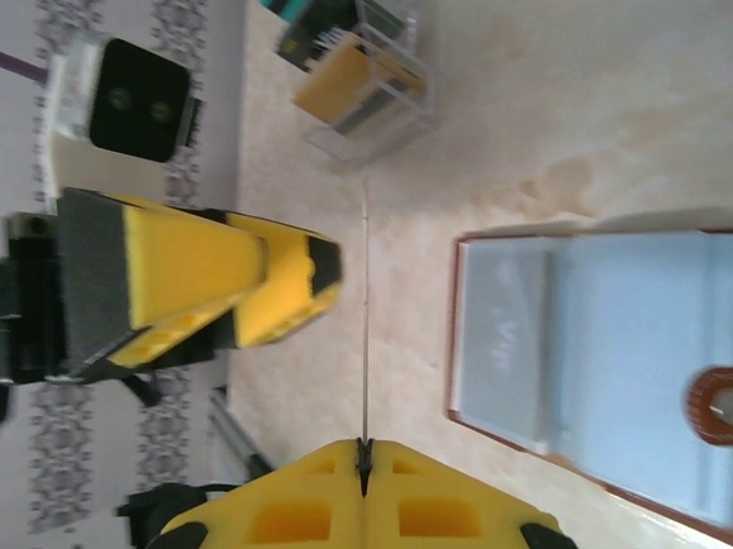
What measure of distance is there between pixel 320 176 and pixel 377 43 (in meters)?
0.17

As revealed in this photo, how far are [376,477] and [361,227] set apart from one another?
0.31 meters

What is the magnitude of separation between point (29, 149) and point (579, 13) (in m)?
0.66

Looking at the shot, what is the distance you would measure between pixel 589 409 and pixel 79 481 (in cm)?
72.7

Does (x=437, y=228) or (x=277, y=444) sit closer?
(x=437, y=228)

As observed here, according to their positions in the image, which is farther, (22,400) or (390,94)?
(22,400)

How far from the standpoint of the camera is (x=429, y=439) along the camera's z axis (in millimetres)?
305

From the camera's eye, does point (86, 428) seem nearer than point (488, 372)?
No

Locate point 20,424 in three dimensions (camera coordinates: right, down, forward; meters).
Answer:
(-0.452, 0.196, 0.640)

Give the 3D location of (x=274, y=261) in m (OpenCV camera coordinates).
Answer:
(-0.036, -0.005, 0.196)

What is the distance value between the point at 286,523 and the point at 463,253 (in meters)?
0.22

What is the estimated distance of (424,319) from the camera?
0.31 meters

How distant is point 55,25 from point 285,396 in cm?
55.0

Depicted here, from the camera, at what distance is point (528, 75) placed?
0.803ft

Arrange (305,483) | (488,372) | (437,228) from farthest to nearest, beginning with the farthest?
(437,228) → (488,372) → (305,483)

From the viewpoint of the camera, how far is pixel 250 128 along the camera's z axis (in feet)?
2.06

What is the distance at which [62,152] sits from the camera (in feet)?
0.62

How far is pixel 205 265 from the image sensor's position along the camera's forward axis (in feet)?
0.46

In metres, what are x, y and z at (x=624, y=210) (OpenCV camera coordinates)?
(0.104, -0.026, 0.201)

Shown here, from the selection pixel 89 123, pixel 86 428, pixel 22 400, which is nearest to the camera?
pixel 89 123

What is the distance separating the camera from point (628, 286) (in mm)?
187

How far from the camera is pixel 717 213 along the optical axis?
0.563 feet

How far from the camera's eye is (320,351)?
43.9 centimetres
